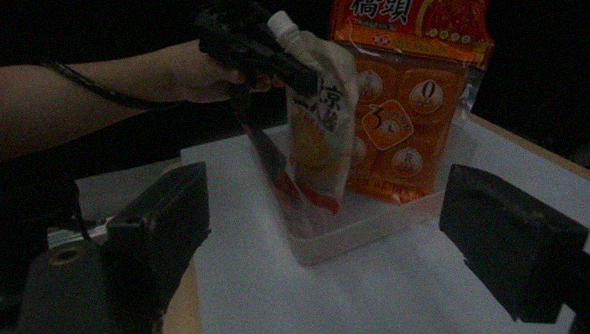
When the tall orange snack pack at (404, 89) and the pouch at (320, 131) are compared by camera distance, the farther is the tall orange snack pack.
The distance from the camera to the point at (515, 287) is 7 cm.
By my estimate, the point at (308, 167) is 28 cm from the camera.
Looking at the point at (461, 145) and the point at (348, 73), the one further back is the point at (461, 145).
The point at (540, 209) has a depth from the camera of 6 cm.
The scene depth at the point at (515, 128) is 137 cm.
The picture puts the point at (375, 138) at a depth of 37 cm.
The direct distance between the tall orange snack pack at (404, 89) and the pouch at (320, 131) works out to 16 cm.
